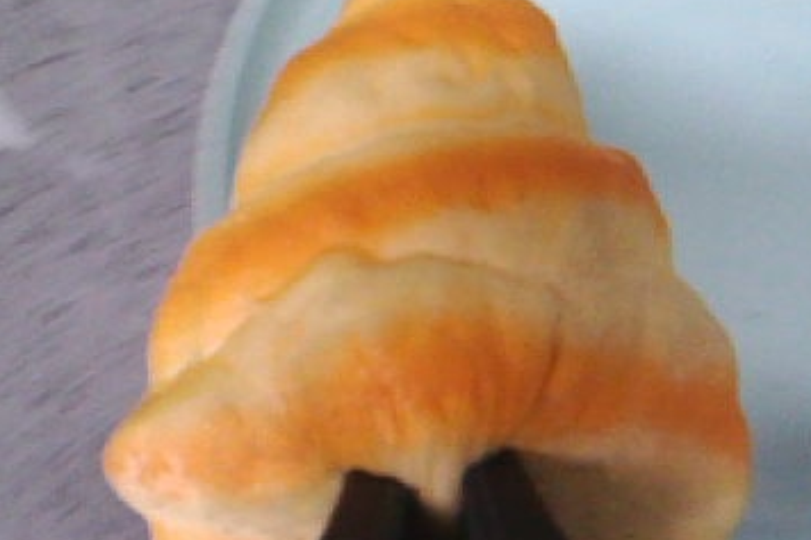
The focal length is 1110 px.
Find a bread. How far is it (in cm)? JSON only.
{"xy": [436, 281], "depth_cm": 11.6}
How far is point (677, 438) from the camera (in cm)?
12.4
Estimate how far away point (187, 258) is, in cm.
13.2
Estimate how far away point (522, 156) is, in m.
0.127
